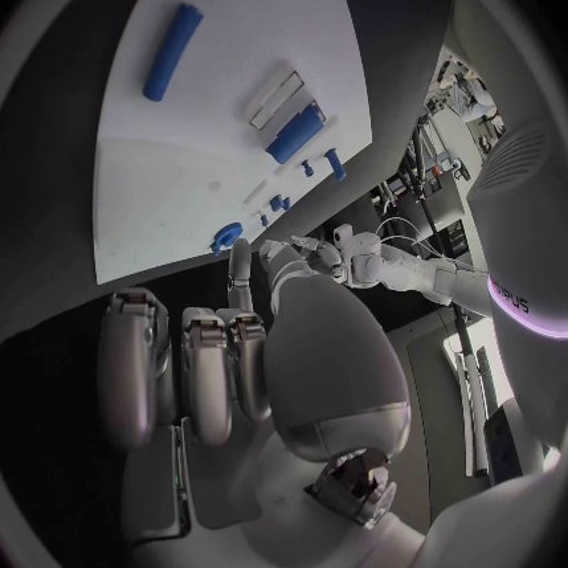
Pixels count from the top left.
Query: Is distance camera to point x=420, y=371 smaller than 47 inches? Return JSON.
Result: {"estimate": false}
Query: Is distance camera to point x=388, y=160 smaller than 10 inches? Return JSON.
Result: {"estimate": false}
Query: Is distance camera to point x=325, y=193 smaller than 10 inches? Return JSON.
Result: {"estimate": false}
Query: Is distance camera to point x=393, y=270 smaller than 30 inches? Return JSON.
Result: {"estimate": true}
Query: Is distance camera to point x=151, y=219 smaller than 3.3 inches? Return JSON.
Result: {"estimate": false}
